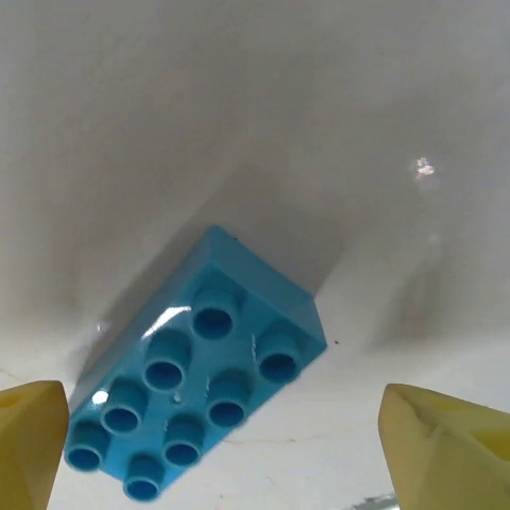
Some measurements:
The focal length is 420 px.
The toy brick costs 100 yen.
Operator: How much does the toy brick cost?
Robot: The toy brick costs 100 yen.
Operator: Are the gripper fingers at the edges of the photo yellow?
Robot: Yes, they're yellow.
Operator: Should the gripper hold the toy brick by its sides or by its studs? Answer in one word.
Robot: Sides
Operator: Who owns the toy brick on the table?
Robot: Can't tell from the photo.
